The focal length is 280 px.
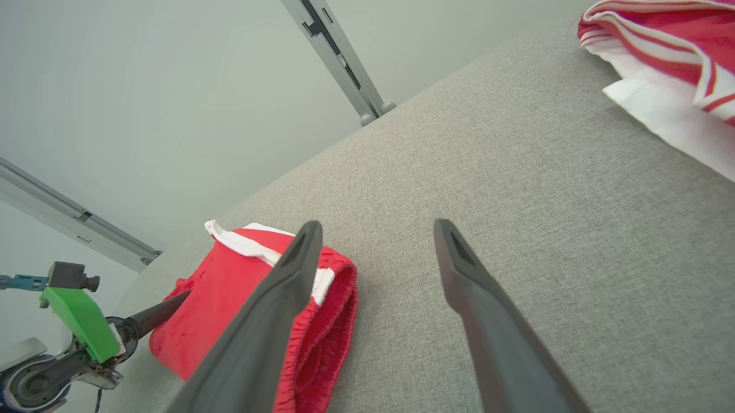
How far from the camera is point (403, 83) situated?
2.450 ft

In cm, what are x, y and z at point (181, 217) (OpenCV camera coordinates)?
(-66.5, 4.6, 101.0)

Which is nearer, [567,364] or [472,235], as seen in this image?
[567,364]

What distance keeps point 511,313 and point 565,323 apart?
11.5 centimetres

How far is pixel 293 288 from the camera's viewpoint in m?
0.08

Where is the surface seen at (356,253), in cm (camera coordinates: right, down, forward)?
(-0.8, 4.3, 25.4)

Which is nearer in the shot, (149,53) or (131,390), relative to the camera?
(131,390)

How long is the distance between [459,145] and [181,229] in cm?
110.8

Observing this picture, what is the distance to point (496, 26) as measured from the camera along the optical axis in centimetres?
65.7

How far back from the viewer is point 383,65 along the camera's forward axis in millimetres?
714

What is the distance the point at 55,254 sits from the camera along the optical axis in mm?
790

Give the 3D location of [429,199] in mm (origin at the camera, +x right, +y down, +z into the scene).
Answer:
(56, -5, 248)

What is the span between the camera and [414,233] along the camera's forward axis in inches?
9.19

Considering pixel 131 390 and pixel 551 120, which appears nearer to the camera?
pixel 551 120

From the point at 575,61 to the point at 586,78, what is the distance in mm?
37

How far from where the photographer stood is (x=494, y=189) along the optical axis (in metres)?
0.22

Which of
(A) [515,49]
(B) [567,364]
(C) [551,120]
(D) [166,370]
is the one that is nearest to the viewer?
(B) [567,364]

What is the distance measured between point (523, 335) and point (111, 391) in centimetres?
50.5

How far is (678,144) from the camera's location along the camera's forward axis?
0.537ft

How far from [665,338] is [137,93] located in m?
1.02

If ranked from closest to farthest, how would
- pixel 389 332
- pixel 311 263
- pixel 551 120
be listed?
pixel 311 263
pixel 389 332
pixel 551 120

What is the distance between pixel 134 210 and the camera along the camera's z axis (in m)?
0.97

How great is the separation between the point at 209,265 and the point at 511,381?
0.35 m
